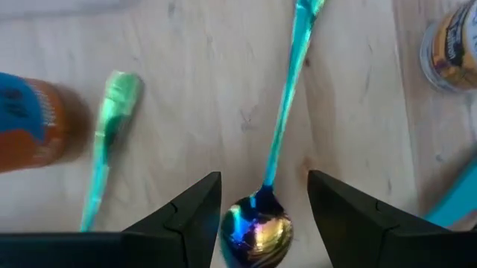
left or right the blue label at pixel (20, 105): Left
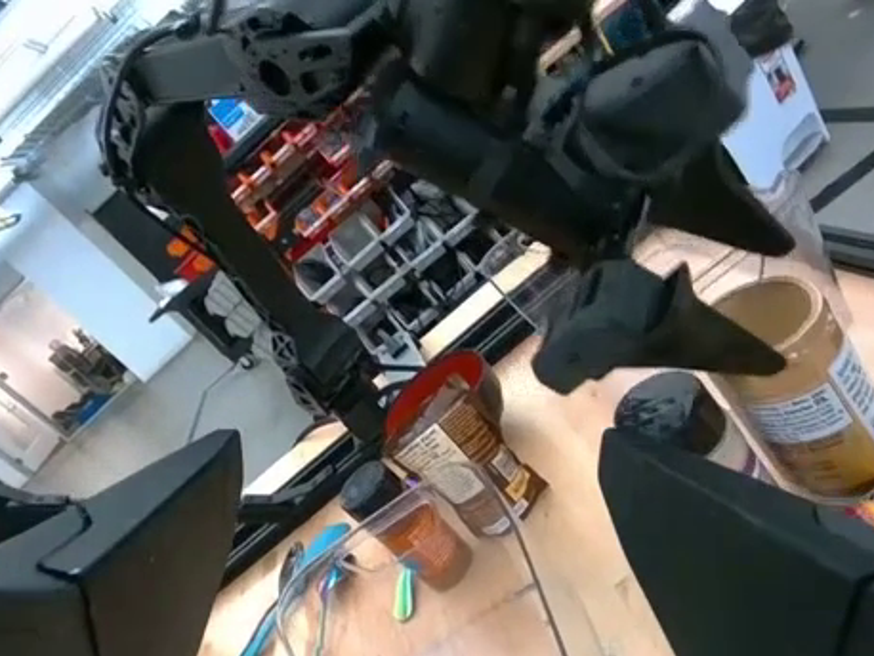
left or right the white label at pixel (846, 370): Right
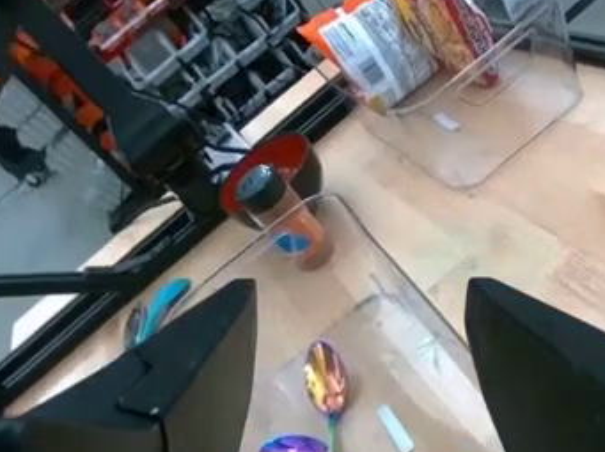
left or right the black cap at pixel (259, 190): Left
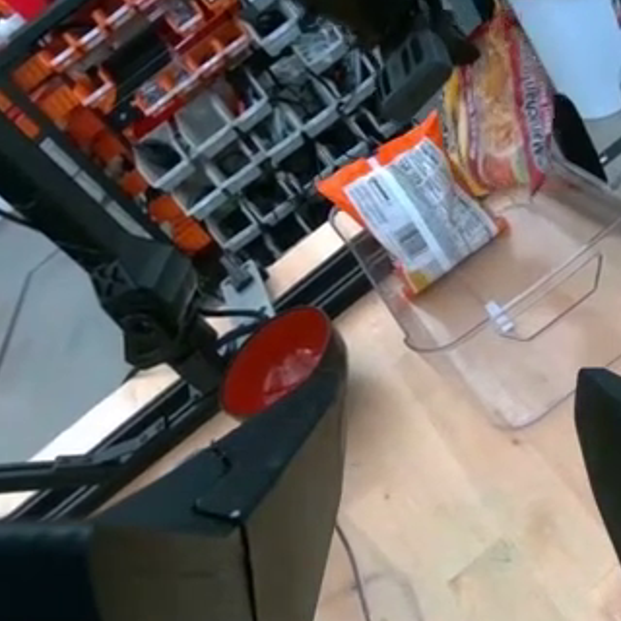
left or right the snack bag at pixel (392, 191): Left
